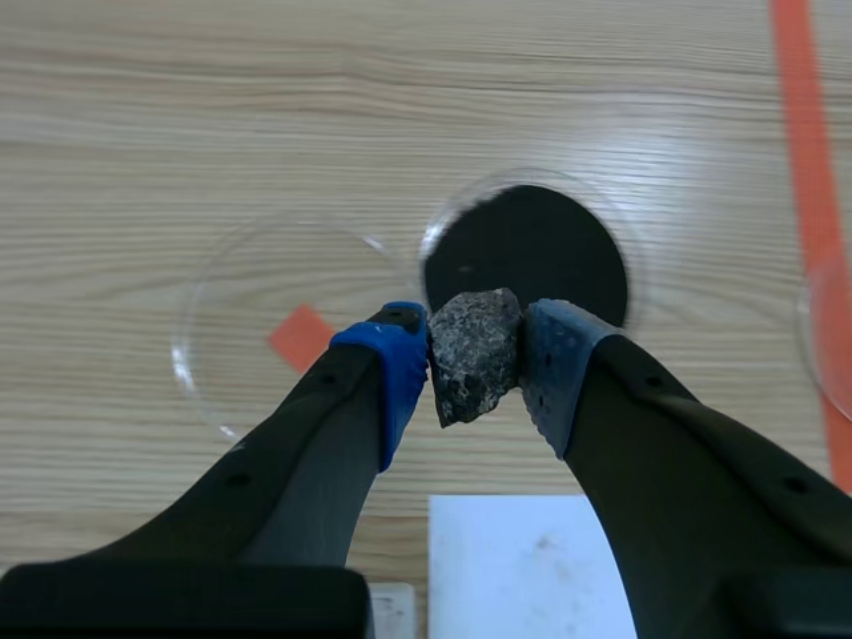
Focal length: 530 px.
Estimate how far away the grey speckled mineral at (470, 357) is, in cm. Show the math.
Physical size ≈ 2.3 cm
Edge pixels: (431, 362), (518, 352)
Apparent size = √((518 - 431)² + (362 - 352)²) = 88 px
Distance from the camera = focal length × physical size / apparent size = 530 × 2.3 / 88 = 13.9 cm
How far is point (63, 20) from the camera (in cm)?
22.7
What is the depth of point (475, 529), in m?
0.19
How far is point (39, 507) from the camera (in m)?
0.18
